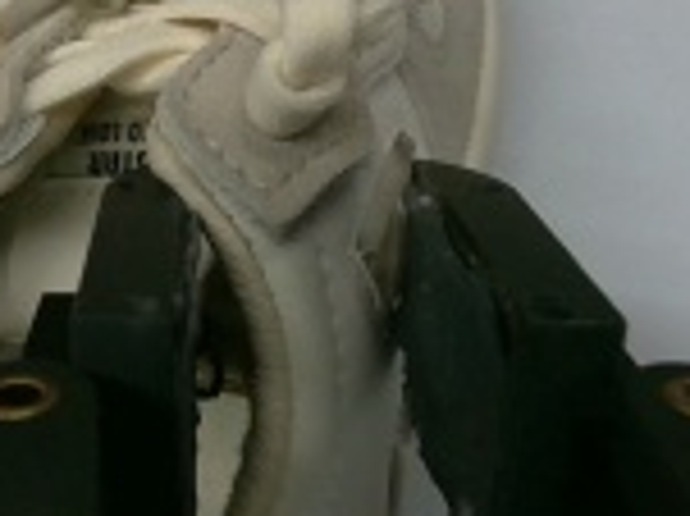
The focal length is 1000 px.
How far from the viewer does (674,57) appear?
0.564 feet

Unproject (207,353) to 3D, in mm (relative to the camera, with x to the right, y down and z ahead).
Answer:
(-13, 9, 92)

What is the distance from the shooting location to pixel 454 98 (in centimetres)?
15.1

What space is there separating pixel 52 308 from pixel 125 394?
0.072 ft

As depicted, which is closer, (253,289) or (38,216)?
(253,289)

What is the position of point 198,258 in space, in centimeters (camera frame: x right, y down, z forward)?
(-1.3, 0.0, 8.6)

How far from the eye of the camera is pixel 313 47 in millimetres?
89

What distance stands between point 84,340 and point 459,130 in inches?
3.52

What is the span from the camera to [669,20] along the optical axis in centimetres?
17.5

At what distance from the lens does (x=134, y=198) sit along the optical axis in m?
0.089

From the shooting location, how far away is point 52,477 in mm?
61

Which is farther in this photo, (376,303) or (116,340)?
(376,303)

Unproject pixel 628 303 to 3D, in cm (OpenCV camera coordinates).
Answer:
(4.1, 0.6, 15.3)

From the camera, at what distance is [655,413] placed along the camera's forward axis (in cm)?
7.2

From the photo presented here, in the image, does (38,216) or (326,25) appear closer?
(326,25)

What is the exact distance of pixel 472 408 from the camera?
81 mm

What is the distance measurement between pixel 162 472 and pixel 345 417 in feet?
0.077

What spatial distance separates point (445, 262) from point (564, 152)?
84mm

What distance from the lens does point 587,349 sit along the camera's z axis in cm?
7.4

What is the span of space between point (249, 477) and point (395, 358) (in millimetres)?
21
